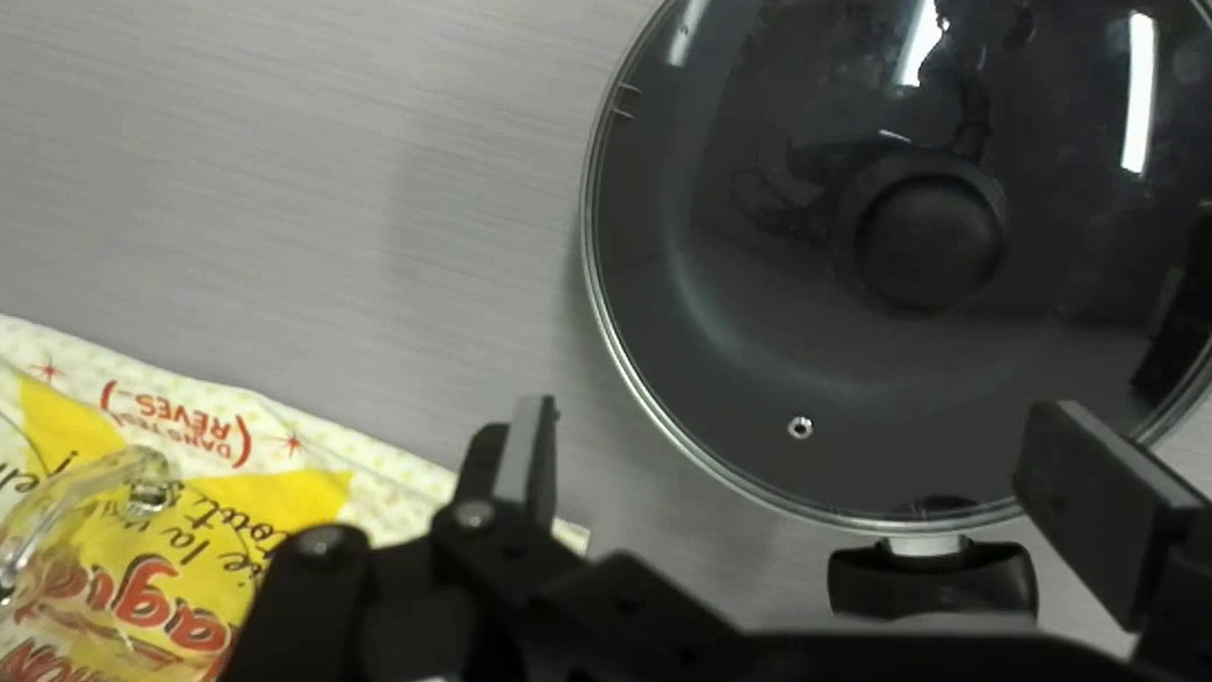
- Suppose the image were accidentally flipped top-to-bottom. On which side of centre would the black knob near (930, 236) then be, left or right?
- right
- To slide the lid toward the centre of the photo, which side of it should I push, left or right?
- right
